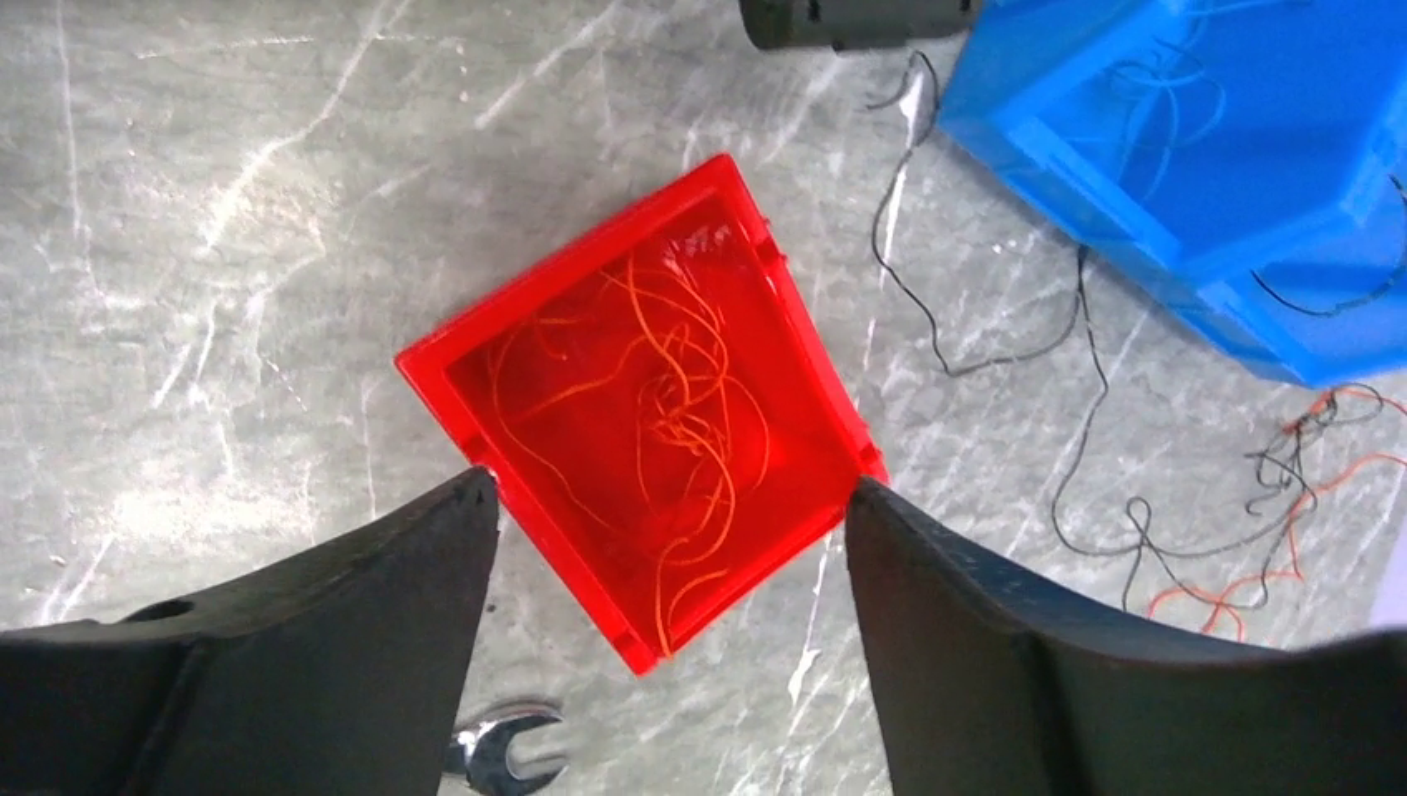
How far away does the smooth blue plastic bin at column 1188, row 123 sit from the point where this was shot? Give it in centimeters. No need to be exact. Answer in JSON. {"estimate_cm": 37}
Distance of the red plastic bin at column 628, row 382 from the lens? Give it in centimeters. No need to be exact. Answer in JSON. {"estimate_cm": 31}
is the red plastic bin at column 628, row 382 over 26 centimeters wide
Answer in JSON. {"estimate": false}
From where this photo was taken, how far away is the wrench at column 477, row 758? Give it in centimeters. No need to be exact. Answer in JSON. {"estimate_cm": 32}
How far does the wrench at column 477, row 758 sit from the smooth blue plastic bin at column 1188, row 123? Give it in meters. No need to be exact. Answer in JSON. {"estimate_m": 0.47}
